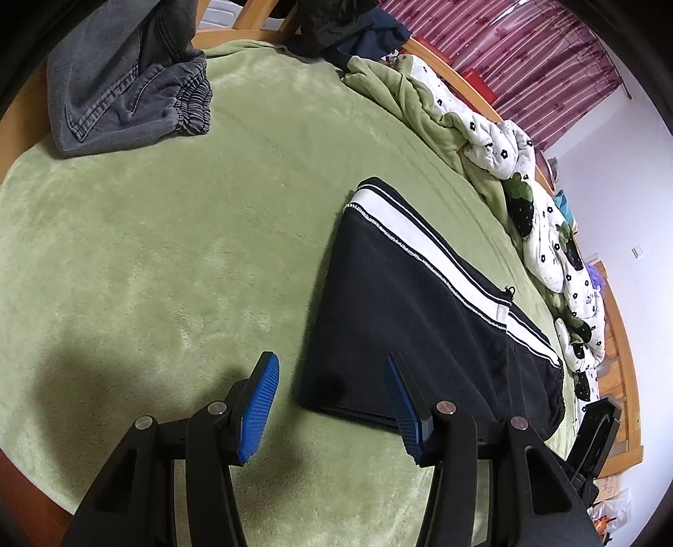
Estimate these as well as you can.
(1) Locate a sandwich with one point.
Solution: I don't see a sandwich.
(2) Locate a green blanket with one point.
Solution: x=189, y=252
